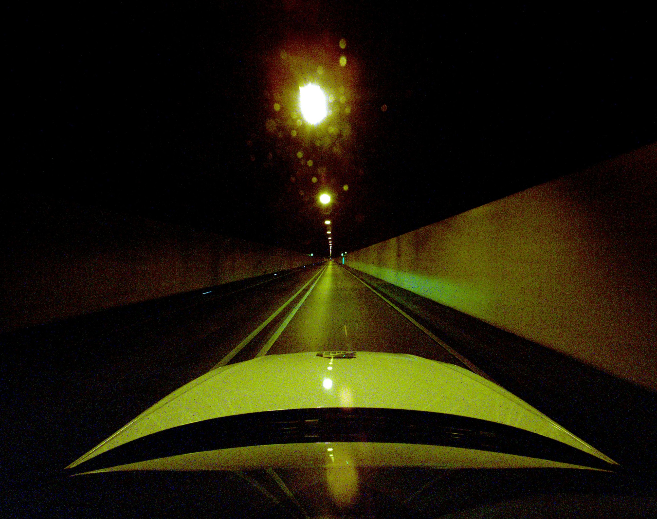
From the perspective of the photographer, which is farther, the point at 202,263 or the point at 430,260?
the point at 202,263

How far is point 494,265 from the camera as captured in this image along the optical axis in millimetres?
5169

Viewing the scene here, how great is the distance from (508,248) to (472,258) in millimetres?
1255

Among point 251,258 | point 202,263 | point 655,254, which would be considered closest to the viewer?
point 655,254

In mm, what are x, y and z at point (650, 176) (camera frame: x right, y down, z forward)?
(3400, -861, 2635)

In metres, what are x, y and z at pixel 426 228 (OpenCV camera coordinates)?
(3.43, -1.08, 9.07)

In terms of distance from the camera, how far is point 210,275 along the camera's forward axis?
12295 mm

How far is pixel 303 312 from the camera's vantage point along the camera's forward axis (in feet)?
23.5

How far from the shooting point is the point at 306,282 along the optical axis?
1648 centimetres

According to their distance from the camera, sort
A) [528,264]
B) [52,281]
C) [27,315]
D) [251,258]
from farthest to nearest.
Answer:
[251,258]
[52,281]
[27,315]
[528,264]

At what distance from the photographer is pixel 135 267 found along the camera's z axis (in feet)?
25.1

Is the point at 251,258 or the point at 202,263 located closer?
the point at 202,263

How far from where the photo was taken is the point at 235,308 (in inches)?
307

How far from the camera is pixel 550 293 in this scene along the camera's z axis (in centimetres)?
382

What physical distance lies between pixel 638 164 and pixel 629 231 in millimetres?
728

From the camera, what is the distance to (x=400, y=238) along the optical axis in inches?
488

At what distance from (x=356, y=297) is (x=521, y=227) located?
6061 mm

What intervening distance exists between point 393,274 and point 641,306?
36.9 feet

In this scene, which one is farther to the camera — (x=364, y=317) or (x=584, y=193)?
(x=364, y=317)

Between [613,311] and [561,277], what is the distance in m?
0.78

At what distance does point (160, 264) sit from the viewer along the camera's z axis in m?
8.72

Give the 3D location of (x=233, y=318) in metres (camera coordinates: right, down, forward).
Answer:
(-2.61, 1.56, 6.40)

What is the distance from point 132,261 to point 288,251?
27055mm
